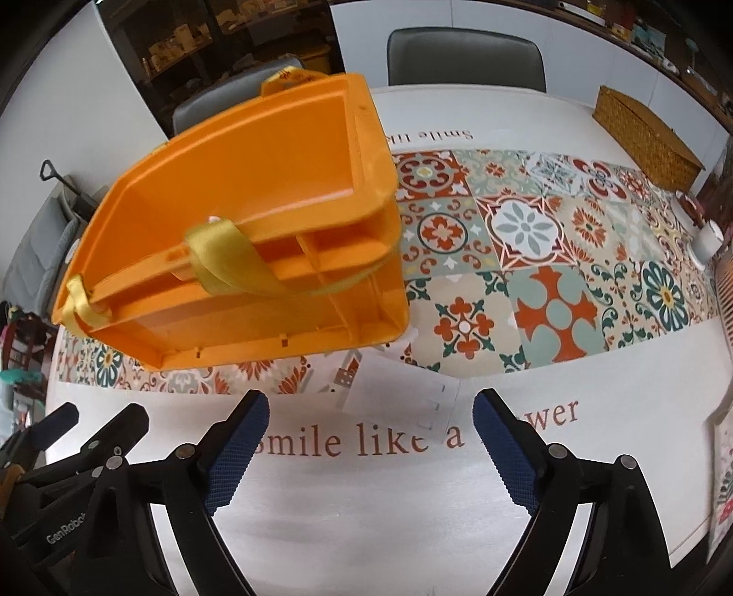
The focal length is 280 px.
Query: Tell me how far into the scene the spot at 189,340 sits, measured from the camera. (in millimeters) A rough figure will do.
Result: 214
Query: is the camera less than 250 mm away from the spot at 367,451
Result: Yep
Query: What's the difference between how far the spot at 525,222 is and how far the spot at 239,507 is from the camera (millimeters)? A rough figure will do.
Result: 76
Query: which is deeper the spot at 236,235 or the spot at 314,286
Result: spot at 314,286
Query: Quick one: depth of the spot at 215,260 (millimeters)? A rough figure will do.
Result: 94
